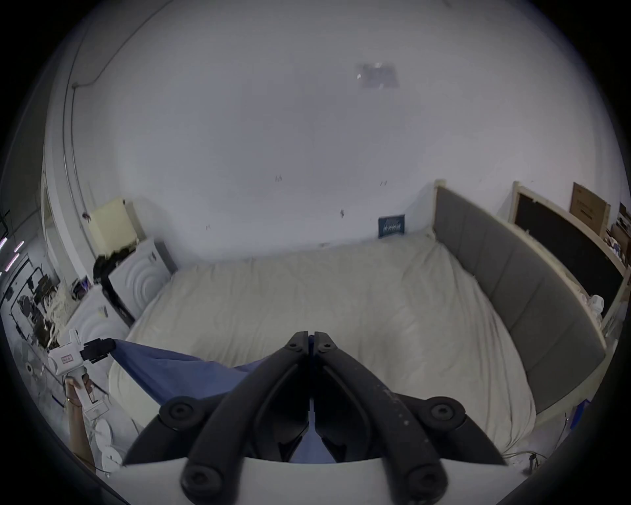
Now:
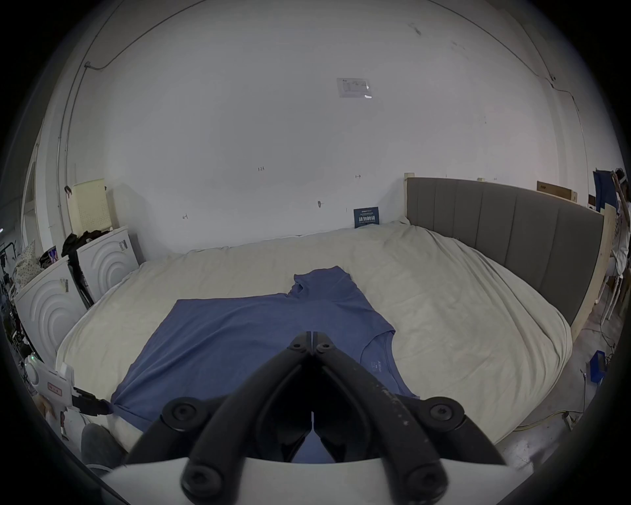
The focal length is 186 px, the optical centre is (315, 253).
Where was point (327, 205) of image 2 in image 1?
[350, 215]
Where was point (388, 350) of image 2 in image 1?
hidden
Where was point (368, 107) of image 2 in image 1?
[394, 101]
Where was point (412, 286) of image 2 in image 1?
[416, 343]
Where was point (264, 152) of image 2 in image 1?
[279, 161]
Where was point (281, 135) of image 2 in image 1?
[297, 141]
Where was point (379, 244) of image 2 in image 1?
[399, 273]
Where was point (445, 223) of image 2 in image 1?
[469, 257]
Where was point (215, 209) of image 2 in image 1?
[237, 220]
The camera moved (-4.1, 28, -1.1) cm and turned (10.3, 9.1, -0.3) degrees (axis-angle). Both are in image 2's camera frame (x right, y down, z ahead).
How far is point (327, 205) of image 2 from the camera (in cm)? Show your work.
Match in image 1: (350, 215)
Lens distortion: small
With the camera's turn undone = (350, 215) rotated by (-10.3, -9.1, 0.3) degrees = (320, 249)
Disparity in y = 249 - 205 = 44 px
Pixels from centre = 249 - 253 = -4 px
Depth = (focal length * move down - pixels from centre * move ahead) / disparity = (186 * 28 - (-4) * (-1.1)) / 44 = (5208 - 4.4) / 44 = 5203.6 / 44 = 118.3 cm
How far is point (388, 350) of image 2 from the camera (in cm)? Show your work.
Match in image 1: hidden, so can't triangulate
Depth ~ 32.5 cm
